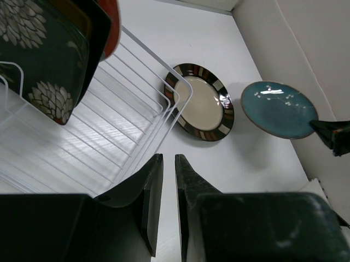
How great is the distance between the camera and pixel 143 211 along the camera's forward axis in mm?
80

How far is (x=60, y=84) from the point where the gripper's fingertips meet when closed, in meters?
0.239

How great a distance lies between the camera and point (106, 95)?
17.41 inches

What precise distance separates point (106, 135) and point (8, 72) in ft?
0.582

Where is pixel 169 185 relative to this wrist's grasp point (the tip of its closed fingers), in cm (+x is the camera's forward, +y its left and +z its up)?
(30.0, 0.8, -9.1)

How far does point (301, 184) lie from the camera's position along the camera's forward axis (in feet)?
2.310

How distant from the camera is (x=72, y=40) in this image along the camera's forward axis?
239 mm

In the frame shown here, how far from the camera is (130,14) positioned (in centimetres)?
55.8

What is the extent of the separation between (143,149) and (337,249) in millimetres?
427

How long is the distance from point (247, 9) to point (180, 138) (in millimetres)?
657

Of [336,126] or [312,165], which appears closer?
[336,126]

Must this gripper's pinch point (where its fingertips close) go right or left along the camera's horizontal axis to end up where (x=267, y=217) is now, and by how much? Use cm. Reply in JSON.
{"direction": "right", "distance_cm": 1.9}

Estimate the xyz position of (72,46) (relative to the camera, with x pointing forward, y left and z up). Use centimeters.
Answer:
(24.7, 12.1, 10.2)

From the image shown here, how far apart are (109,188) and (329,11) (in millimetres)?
776

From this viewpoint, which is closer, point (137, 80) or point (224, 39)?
point (137, 80)

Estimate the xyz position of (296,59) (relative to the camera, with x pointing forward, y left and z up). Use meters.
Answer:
(0.728, -0.413, 0.256)

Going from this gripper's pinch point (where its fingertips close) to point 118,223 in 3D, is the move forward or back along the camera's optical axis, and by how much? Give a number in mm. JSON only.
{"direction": "back", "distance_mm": 99}

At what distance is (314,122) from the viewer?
54.9cm

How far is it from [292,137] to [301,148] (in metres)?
0.289

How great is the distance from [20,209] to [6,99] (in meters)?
0.400

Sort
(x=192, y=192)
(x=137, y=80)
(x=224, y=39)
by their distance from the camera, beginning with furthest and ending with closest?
(x=224, y=39), (x=137, y=80), (x=192, y=192)

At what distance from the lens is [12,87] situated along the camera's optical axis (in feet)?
1.090

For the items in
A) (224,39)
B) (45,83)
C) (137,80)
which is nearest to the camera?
(45,83)

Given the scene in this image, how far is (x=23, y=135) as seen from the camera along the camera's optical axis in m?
0.341

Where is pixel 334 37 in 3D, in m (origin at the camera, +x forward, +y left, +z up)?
(0.633, -0.472, 0.290)

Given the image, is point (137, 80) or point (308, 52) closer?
point (137, 80)

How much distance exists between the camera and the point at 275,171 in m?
0.654
